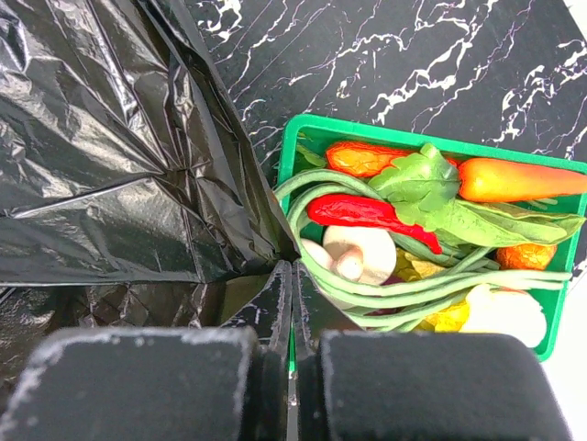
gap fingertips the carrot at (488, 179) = 293 millimeters
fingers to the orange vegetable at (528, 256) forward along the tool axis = 149 millimeters
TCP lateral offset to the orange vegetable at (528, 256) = right: 264 millimeters
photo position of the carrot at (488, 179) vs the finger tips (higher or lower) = higher
